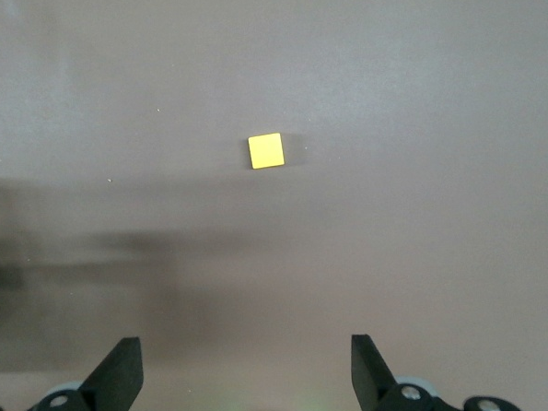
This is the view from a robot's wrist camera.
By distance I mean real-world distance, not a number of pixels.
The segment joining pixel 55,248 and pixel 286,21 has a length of 57.2 cm.
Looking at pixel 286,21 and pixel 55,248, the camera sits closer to pixel 286,21.
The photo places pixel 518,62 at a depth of 55.9 cm.
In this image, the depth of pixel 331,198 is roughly 61.6 cm.
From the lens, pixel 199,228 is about 63.7 cm away.
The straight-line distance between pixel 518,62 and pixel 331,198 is 35.8 cm.
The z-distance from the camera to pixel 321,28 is 56.0 cm.
